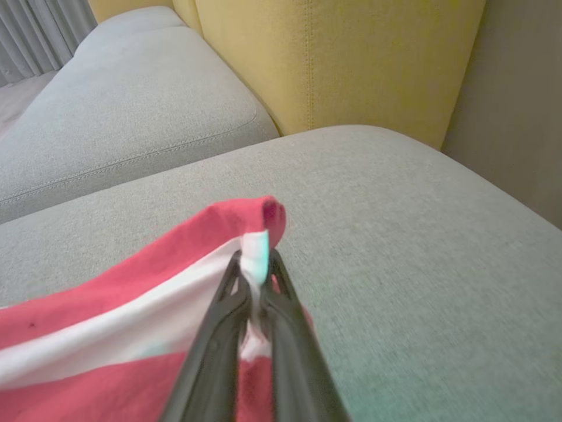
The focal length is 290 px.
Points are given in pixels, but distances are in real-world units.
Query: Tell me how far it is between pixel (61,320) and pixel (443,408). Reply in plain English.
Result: Between pixel (61,320) and pixel (443,408), the distance is 20.4 cm.
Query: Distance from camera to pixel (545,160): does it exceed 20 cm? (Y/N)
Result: Y
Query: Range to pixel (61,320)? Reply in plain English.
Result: The depth of pixel (61,320) is 14.7 cm.
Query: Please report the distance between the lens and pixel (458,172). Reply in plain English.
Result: The camera depth at pixel (458,172) is 29.2 cm.
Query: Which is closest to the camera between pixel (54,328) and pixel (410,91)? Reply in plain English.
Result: Depth-wise, of pixel (54,328) and pixel (410,91), the nearer is pixel (54,328).
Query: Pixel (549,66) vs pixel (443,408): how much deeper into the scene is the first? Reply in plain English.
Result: From the viewpoint, pixel (549,66) is farther than pixel (443,408) by approximately 29.2 cm.
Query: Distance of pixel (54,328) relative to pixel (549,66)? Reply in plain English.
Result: As the crow flies, pixel (549,66) to pixel (54,328) is 62.6 cm.
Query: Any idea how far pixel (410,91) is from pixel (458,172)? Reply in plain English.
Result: The actual distance between pixel (410,91) and pixel (458,172) is close to 25.3 cm.
